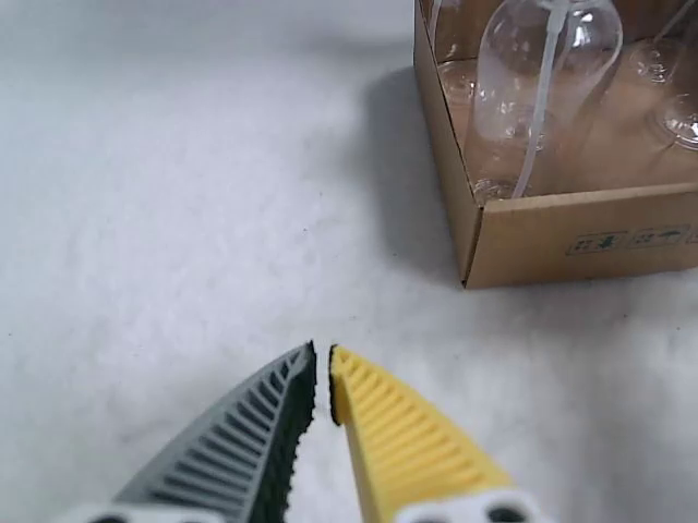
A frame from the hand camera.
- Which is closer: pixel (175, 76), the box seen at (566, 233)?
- the box seen at (566, 233)
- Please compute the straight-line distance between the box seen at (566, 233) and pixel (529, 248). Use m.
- 0.014 m
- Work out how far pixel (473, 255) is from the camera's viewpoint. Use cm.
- 18.8 cm
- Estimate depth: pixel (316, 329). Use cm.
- 20.5 cm
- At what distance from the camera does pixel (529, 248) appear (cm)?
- 18.5 cm
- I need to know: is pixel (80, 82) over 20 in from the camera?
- no
